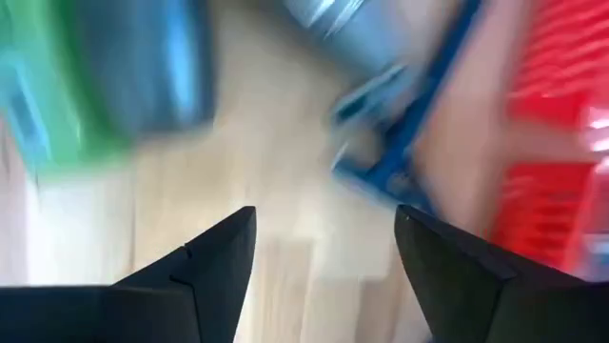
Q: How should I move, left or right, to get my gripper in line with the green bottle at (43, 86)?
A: left
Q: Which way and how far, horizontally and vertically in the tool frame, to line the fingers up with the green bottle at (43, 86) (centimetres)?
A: left: 10.0, then up: 4.6
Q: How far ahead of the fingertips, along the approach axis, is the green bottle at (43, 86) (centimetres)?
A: 1.4
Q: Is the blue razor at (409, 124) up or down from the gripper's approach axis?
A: up
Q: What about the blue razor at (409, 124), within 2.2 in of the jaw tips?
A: no
